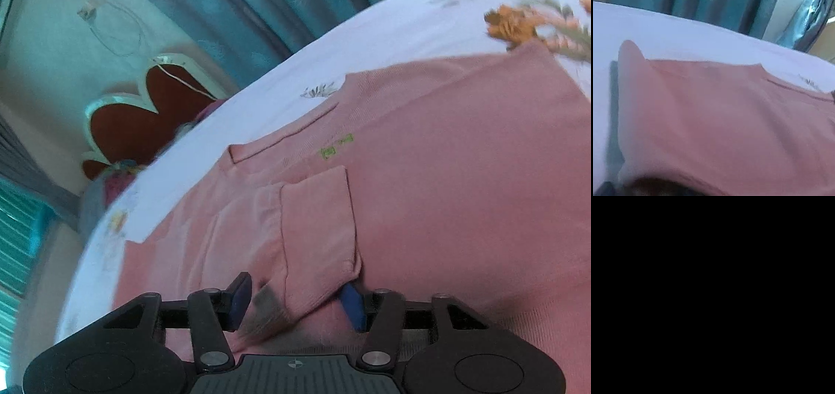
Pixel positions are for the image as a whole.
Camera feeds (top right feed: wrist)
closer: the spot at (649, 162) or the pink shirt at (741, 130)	spot at (649, 162)
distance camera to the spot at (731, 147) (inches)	7.6
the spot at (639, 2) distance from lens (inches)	47.0
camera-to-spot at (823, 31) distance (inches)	58.1
